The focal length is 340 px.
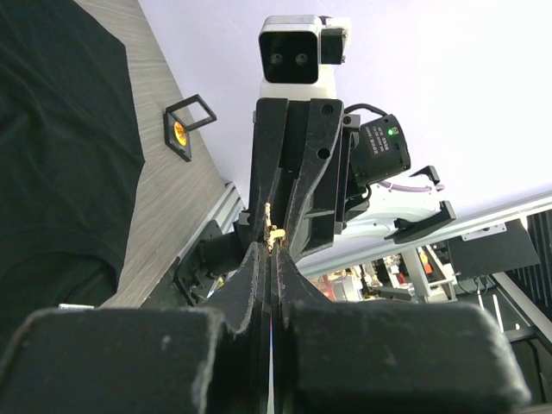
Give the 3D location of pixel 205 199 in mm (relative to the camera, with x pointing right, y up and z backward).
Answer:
(-139, 18, -663)

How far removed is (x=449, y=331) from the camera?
3.3 centimetres

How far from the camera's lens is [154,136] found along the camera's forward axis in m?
0.55

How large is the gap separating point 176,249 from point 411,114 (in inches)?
21.59

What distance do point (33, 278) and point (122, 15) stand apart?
0.50m

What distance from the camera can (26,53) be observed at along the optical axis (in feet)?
1.12

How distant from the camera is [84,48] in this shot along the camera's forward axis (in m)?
0.44

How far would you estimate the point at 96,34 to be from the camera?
0.47 meters

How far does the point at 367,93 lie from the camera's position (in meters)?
0.71

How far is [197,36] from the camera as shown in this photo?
0.70 meters

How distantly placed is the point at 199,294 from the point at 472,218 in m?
0.65

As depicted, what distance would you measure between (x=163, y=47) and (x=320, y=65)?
57.7 cm

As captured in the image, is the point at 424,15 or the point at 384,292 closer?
the point at 424,15

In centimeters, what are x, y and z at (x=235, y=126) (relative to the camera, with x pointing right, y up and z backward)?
(-9.4, 18.5, -76.1)

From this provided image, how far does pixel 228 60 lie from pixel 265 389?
0.73 meters

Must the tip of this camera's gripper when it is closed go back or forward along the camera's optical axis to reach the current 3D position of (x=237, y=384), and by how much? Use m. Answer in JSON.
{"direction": "back", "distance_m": 0.100}

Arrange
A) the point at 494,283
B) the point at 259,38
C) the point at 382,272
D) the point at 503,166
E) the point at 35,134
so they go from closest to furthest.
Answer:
the point at 259,38 < the point at 35,134 < the point at 503,166 < the point at 382,272 < the point at 494,283

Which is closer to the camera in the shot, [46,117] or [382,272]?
[46,117]

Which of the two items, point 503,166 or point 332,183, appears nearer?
point 332,183

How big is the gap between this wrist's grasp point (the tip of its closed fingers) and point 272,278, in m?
0.05

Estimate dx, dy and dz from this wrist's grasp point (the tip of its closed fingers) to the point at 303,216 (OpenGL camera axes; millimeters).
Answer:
(19, 13, -49)

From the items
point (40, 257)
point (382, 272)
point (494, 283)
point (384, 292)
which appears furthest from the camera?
point (494, 283)

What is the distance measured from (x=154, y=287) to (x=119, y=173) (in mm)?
150

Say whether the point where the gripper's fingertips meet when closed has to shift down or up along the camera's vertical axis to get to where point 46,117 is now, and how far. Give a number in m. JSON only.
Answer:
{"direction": "up", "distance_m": 0.109}

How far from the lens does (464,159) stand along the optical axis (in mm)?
744

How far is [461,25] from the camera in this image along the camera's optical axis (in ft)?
2.10

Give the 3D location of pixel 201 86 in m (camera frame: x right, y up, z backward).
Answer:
(-0.164, 0.265, -0.733)
